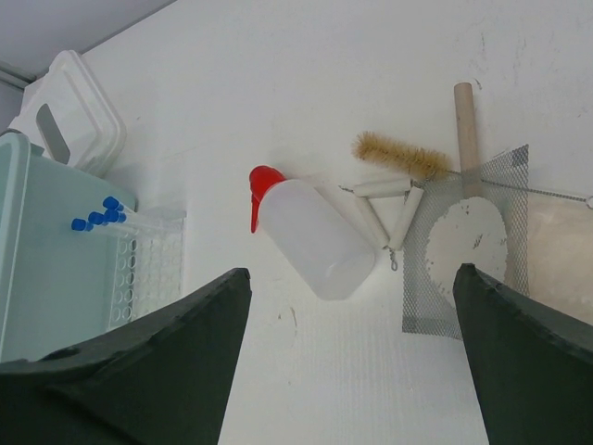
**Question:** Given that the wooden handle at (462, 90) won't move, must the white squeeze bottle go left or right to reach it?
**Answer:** right

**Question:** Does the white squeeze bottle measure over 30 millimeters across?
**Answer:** yep

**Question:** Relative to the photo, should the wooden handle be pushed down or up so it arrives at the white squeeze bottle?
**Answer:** down

